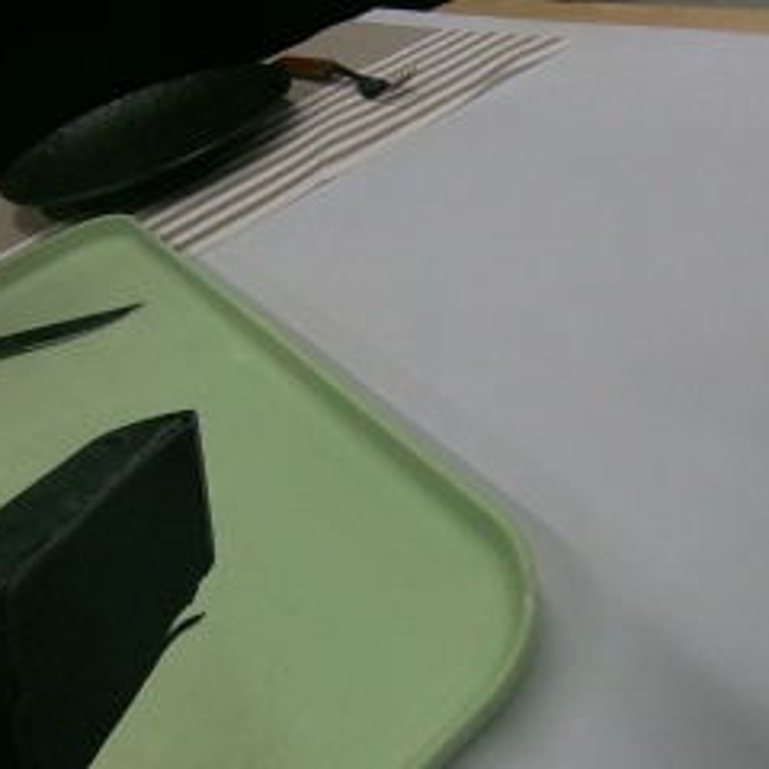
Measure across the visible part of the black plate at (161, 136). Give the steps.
Real span: about 19.2 cm
Edge pixels: (16, 203), (286, 76)
Apparent span = sqrt((286 - 16)^2 + (203 - 76)^2) = 298 px
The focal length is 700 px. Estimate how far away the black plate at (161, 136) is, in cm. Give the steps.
Distance = focal length * real span / apparent span = 700 * 19.2 / 298 = 45.1 cm
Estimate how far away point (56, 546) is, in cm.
6.3
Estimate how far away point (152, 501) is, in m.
0.08
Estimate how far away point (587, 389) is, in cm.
22.6
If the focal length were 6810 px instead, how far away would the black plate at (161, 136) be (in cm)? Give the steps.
Distance = focal length * real span / apparent span = 6810 * 19.2 / 298 = 438.8 cm
